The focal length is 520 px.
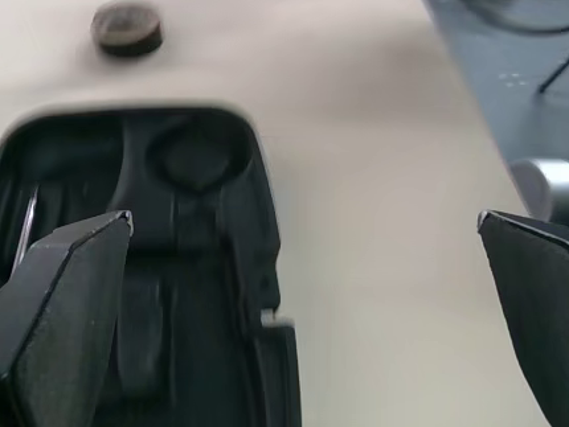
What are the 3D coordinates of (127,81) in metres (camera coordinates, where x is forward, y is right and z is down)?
(0.354, -0.108, -0.091)

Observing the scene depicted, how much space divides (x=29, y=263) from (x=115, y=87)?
301 millimetres

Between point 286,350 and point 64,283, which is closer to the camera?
point 64,283

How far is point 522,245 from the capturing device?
91 millimetres

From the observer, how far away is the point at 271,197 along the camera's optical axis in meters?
0.26

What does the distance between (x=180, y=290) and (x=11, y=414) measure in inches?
7.31

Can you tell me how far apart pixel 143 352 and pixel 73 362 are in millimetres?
149

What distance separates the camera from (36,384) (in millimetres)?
62

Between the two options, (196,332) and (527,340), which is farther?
(196,332)

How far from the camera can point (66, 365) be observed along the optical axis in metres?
0.07

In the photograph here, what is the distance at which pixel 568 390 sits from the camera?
0.08 metres

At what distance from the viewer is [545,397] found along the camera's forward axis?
0.08m

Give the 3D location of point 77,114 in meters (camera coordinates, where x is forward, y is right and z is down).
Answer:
(0.291, -0.118, -0.057)

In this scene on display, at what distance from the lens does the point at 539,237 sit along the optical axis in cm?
8.6

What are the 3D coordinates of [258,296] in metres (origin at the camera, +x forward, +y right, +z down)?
(0.227, -0.011, 0.036)

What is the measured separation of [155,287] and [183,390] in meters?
0.05

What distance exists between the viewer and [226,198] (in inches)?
10.51

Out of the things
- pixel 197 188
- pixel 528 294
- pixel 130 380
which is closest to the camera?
pixel 528 294

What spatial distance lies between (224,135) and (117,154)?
0.06m

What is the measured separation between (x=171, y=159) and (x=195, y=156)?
1.3 cm

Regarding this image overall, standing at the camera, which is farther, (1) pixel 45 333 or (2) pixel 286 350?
(2) pixel 286 350

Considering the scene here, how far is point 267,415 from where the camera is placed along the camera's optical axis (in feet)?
0.65

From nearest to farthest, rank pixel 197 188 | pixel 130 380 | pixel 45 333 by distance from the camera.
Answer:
pixel 45 333 → pixel 130 380 → pixel 197 188
